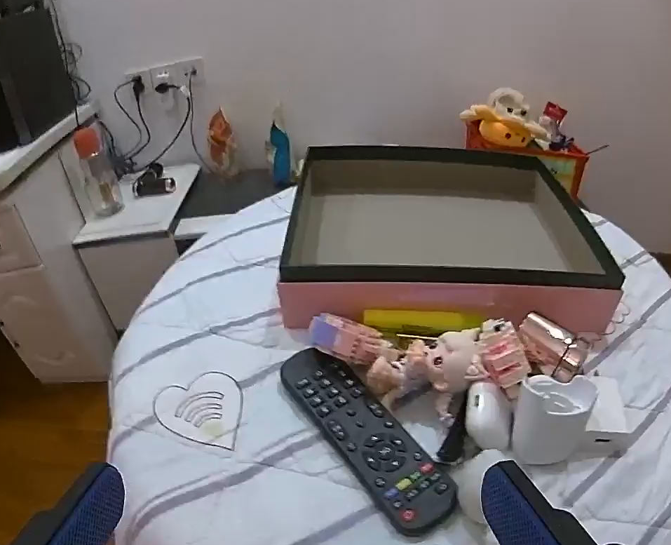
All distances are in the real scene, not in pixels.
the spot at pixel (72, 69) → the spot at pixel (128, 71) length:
20 cm
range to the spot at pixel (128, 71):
113 cm
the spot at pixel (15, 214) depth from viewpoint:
79 cm
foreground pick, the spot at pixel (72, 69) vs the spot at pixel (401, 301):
the spot at pixel (401, 301)
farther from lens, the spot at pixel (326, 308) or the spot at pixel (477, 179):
the spot at pixel (477, 179)
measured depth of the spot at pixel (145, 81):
114 cm
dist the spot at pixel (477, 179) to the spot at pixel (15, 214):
95 cm
